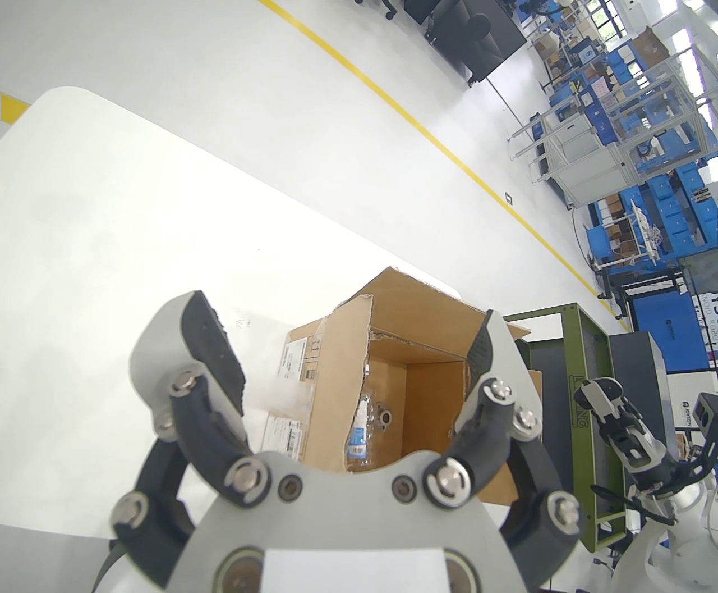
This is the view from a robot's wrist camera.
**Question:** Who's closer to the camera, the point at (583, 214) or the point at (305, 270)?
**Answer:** The point at (305, 270).

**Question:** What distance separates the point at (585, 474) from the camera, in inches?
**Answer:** Approx. 27.7 inches.

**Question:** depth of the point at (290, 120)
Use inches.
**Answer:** Approx. 54.0 inches.

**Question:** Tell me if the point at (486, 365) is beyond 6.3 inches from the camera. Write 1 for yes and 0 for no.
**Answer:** 0

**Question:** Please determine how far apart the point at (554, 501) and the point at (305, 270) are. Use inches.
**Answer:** Approx. 20.0 inches.

